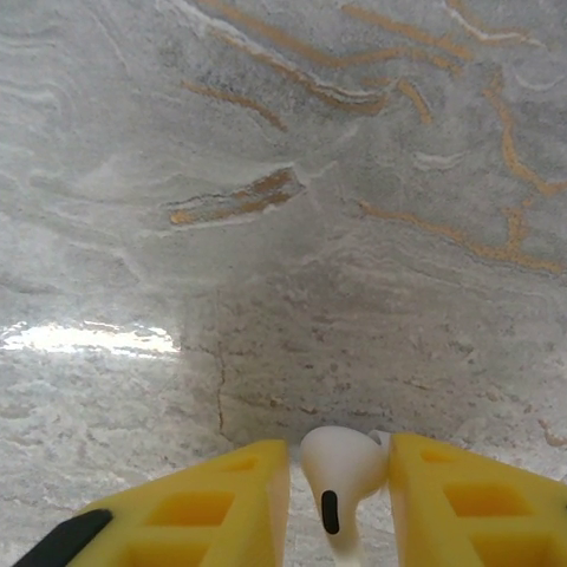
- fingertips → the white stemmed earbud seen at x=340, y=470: 0.004 meters
